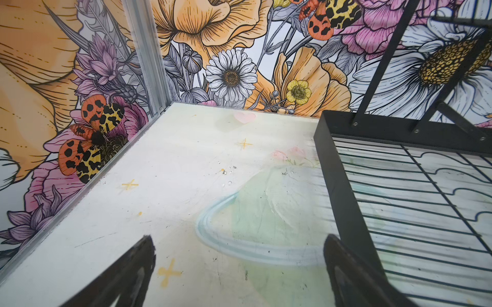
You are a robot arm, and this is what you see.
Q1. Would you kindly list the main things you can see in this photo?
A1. I can see a wire rack, a pale surface with faint markings, floral-patterned walls and the tips of a gripper.

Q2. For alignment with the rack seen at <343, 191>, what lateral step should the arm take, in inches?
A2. 4.6 right

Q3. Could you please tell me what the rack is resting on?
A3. The pale tabletop

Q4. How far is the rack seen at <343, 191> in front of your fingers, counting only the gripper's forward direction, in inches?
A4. 3.4

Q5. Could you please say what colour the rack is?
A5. The rack is black.

